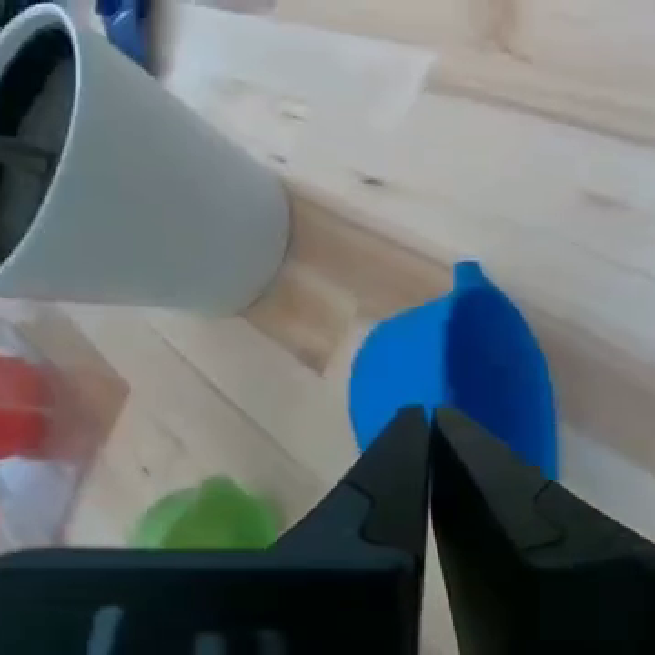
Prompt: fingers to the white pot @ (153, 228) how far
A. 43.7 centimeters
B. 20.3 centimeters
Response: B. 20.3 centimeters

